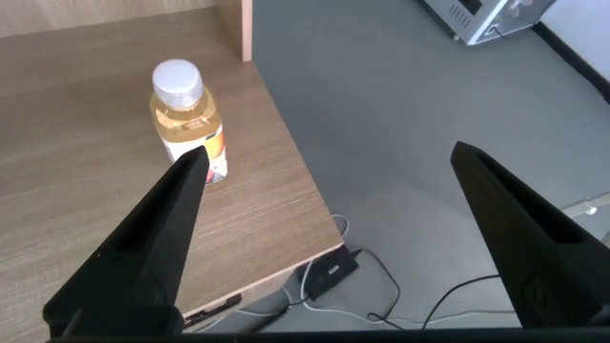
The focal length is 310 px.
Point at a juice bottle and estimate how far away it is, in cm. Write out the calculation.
Location: (187, 120)
Edge pixels: (158, 133), (217, 111)
Apparent size = sqrt((217 - 158)^2 + (133 - 111)^2) = 63 px
Actual size ≈ 5.9 cm
Distance = focal length * actual size / apparent size = 310 * 5.9 / 63 = 29.0 cm
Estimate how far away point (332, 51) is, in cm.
177.9
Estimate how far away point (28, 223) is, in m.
0.360
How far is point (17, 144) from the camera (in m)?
0.404
